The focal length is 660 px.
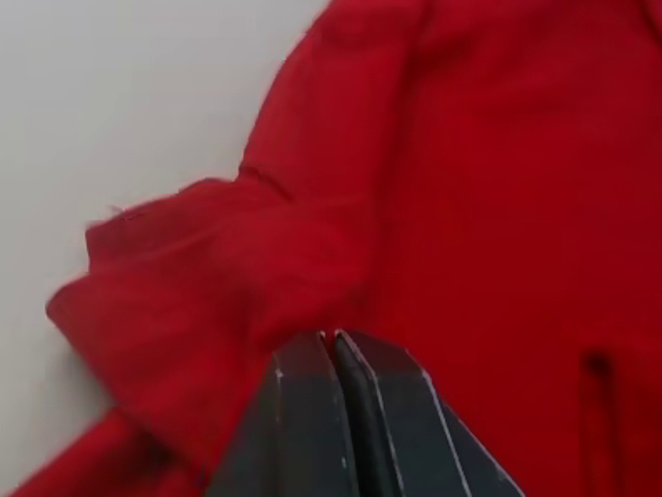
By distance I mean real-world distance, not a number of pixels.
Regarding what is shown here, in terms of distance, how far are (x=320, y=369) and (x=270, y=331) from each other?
1.37 inches

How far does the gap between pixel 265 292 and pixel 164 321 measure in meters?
0.019

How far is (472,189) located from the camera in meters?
0.160

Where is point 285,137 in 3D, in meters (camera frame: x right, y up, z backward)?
(-0.011, 0.027, -0.161)

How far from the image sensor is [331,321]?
0.369 ft

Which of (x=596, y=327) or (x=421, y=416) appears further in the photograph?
(x=596, y=327)

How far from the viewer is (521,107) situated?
0.596ft

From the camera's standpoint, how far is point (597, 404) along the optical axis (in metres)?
0.112

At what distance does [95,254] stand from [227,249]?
0.038 metres

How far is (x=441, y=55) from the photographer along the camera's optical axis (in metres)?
0.193

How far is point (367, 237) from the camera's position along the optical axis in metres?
0.135

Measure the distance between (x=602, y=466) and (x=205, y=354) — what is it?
66 mm

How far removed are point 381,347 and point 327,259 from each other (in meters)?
0.042

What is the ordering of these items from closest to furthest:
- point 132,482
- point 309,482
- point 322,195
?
point 309,482, point 132,482, point 322,195

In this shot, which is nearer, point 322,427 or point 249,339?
point 322,427

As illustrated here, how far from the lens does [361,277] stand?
12.5 cm

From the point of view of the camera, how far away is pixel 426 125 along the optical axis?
176 mm

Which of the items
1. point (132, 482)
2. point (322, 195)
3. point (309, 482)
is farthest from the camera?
point (322, 195)

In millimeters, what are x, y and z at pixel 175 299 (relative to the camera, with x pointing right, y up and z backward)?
(-28, -9, -118)

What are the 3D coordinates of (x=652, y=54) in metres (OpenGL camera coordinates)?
(0.090, 0.054, -0.198)

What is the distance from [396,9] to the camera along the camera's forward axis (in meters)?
0.198

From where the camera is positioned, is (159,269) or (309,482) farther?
(159,269)

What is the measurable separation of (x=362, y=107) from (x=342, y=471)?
0.391 ft
